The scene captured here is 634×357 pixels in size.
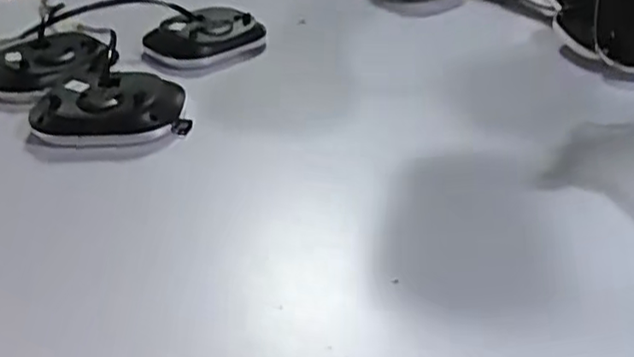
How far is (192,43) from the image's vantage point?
2.454 ft

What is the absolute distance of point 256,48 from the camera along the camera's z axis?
31.59 inches

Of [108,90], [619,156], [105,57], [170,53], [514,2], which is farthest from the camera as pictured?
[514,2]

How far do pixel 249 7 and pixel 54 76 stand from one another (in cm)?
24.4

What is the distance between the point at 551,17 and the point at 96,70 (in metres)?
0.60

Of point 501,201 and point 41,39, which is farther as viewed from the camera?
point 41,39

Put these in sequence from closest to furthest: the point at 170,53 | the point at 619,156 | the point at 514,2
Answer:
the point at 619,156 → the point at 170,53 → the point at 514,2

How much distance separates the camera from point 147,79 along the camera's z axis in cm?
66.1

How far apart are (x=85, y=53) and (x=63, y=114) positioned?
12.3 cm

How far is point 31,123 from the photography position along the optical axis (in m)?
0.62

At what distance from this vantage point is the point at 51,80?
68.0 centimetres

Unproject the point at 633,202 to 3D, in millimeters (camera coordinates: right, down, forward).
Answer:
(280, 22, 583)

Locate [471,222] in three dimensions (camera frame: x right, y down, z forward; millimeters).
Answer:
(164, 47, 702)

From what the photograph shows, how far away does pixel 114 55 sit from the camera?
72.5cm

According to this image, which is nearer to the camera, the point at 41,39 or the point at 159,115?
the point at 159,115

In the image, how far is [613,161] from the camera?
56.5cm

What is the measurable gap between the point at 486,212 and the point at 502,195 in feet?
0.10

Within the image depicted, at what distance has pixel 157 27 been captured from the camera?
776 mm

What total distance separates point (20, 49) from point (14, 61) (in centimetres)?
1.9

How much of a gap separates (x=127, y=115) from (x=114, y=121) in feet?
0.05

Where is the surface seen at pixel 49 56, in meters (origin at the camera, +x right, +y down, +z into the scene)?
(-0.287, -0.131, 0.710)

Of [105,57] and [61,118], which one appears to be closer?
[61,118]

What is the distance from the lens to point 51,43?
0.72 metres
